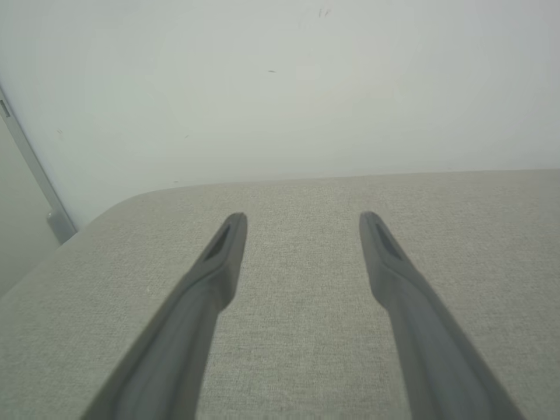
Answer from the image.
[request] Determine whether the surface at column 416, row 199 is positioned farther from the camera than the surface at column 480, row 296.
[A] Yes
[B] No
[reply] [A]
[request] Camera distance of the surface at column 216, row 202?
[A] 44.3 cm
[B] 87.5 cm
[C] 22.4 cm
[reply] [A]
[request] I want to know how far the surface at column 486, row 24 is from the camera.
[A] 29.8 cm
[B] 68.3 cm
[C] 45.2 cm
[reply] [C]
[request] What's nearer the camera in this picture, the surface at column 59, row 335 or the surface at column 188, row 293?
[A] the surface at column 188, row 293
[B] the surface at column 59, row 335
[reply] [A]
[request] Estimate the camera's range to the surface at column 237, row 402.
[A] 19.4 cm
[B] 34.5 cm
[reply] [A]
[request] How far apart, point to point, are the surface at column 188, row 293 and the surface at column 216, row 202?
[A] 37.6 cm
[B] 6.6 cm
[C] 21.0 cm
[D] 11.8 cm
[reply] [A]
